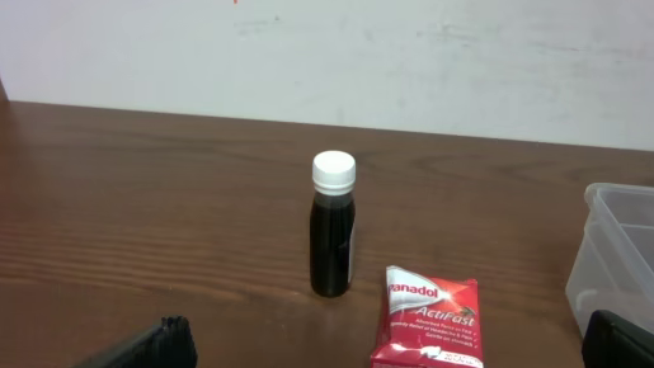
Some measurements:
Can I get the width of the white cap? Tell me briefly.
The white cap: about 2.8 centimetres.
